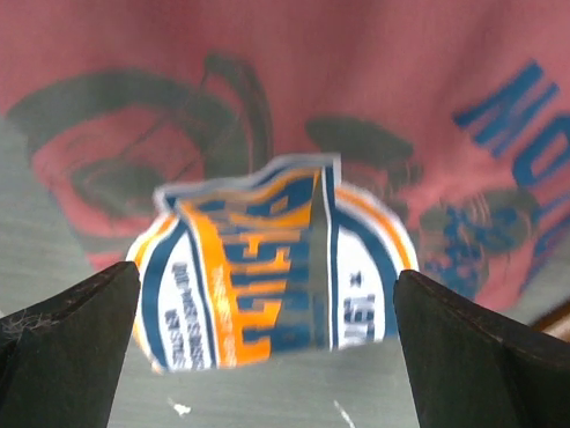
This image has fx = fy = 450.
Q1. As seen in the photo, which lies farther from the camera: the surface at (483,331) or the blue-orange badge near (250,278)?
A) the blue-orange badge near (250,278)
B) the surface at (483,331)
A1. A) the blue-orange badge near (250,278)

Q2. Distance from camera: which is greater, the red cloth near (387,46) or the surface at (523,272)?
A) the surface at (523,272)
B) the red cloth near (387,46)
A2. A) the surface at (523,272)

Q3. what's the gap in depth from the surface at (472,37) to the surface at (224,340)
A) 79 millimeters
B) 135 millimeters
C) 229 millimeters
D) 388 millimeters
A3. A) 79 millimeters

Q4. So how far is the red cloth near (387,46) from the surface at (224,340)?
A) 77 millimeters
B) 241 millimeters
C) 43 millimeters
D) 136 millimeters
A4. D) 136 millimeters

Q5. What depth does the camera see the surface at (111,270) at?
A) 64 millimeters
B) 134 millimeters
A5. B) 134 millimeters

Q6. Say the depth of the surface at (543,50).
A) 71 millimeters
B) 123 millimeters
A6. B) 123 millimeters

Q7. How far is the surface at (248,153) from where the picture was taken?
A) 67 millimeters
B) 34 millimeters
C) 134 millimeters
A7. C) 134 millimeters

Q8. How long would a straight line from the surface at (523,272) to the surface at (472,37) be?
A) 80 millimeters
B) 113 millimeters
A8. B) 113 millimeters

